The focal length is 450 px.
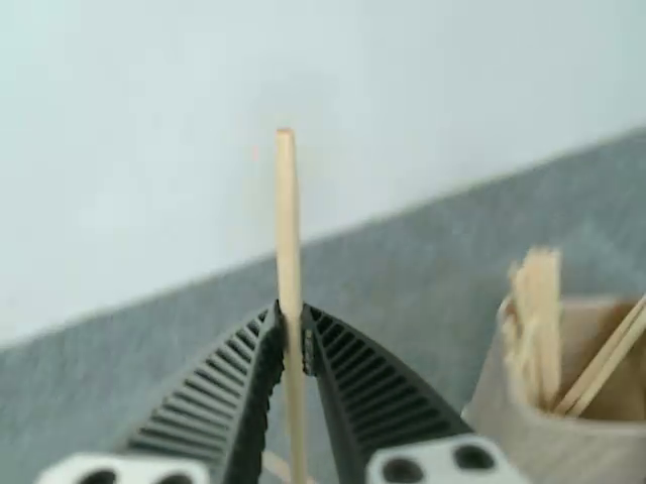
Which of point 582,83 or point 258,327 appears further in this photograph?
point 582,83

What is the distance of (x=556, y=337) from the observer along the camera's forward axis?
26.9cm

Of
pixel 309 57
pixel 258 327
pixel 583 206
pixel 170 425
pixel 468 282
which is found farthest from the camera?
pixel 583 206

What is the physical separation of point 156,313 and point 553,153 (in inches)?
20.27

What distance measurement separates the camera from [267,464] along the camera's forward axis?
14.67 inches

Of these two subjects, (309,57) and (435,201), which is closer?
(309,57)

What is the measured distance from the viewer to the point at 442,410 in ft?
0.283

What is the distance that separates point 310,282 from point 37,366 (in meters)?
0.283

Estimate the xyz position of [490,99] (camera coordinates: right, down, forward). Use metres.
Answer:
(0.177, -0.151, 0.481)

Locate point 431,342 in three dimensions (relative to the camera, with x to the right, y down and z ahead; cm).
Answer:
(10.5, 9.5, 43.4)

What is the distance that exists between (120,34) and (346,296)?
12.01 inches

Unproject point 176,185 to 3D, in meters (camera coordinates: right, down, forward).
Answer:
(-0.133, -0.053, 0.418)

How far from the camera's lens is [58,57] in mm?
316

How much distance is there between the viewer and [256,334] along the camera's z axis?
0.114 meters

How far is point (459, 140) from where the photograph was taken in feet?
1.662

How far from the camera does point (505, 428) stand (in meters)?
0.260

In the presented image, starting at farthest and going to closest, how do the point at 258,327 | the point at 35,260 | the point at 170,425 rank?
the point at 35,260, the point at 258,327, the point at 170,425

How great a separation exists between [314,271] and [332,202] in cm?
7.9

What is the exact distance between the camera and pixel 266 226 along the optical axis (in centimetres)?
49.1

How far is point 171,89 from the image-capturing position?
35.8 cm

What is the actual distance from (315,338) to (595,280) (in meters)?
0.448

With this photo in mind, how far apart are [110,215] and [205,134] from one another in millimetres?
116
